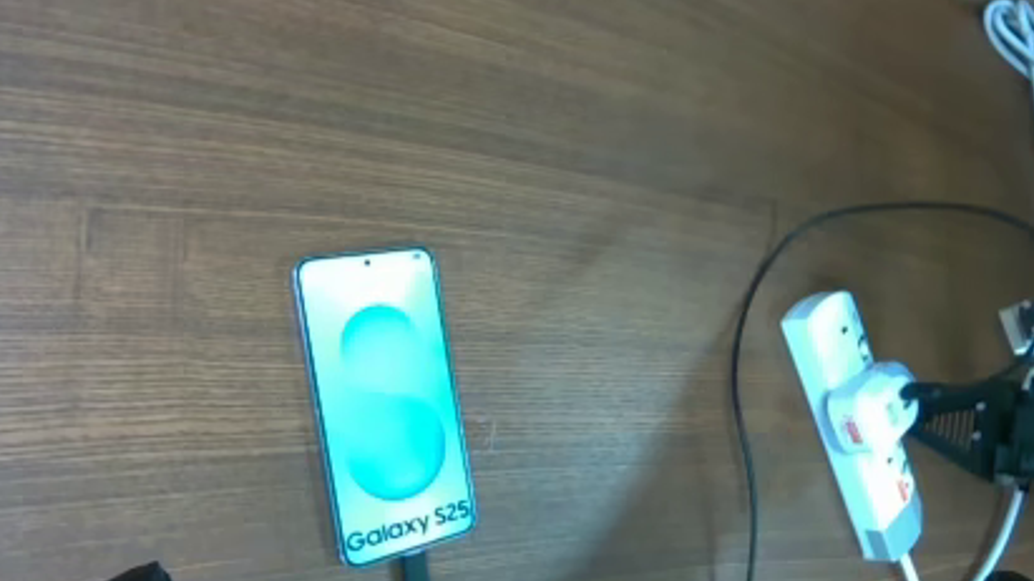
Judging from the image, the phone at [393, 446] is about 14.2 cm long.
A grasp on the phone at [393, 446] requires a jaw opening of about 6.7 cm.
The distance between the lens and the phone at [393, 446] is 38.6 cm.
